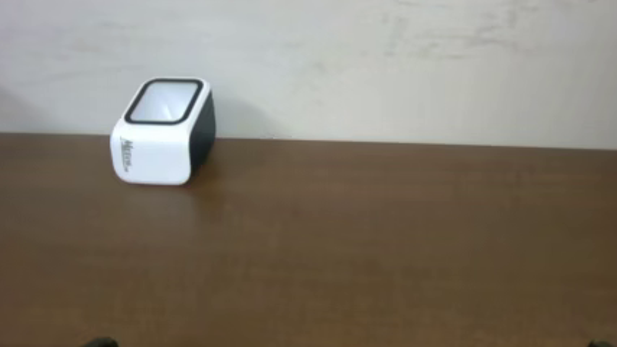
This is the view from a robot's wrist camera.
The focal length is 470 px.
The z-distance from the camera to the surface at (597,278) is 362 mm.
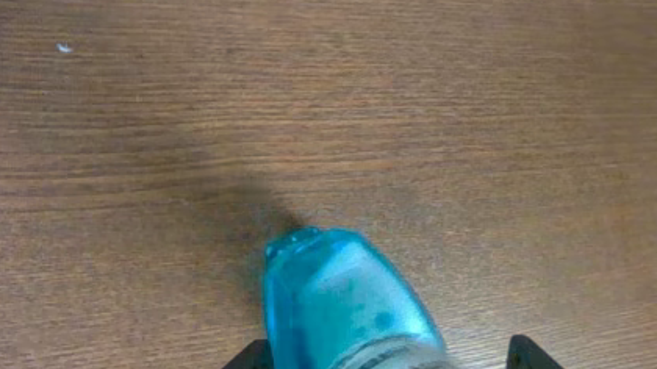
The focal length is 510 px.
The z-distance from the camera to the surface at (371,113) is 265 mm.
